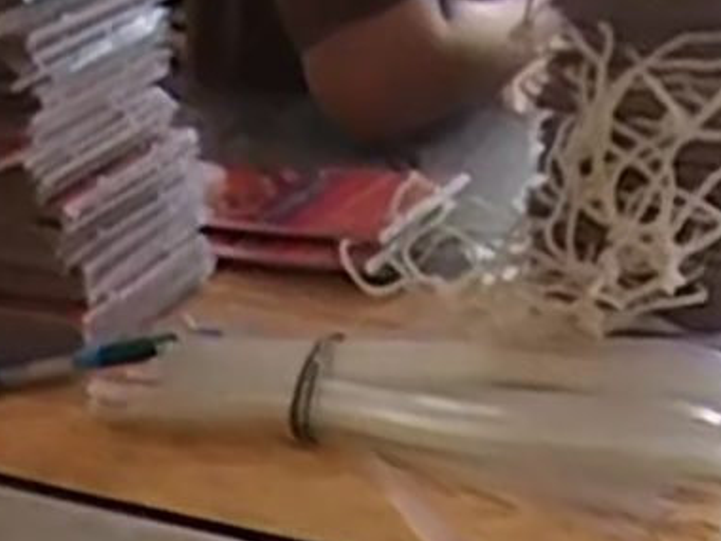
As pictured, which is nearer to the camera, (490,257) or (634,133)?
(634,133)

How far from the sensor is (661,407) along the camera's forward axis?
0.639 metres

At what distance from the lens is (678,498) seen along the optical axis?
584 mm

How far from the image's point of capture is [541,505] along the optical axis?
1.922ft

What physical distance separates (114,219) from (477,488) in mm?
249

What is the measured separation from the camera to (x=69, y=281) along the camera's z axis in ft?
2.330

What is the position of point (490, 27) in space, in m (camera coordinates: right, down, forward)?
(0.094, -0.175, 1.077)

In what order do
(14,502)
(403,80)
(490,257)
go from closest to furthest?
(14,502) → (490,257) → (403,80)

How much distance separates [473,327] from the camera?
0.694 metres

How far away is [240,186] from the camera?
3.031ft

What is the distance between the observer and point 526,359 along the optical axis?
670 mm

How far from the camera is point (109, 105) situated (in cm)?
74.7

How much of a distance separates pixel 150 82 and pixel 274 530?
0.971 feet

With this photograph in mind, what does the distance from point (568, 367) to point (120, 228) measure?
23.8 cm

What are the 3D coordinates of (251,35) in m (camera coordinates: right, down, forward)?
(-0.087, -0.186, 1.174)

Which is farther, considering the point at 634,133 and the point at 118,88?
the point at 118,88

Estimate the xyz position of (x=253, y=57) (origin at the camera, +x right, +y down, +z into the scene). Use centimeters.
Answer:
(-8.6, -17.0, 118.7)

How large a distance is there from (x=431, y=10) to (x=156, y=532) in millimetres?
574

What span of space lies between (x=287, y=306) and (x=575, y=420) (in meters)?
0.201

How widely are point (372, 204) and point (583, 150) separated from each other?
20.6 centimetres

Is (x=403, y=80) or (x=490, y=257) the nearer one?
(x=490, y=257)

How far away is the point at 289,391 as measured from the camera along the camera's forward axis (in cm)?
64.6

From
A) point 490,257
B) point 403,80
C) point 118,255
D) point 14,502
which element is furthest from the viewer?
point 403,80
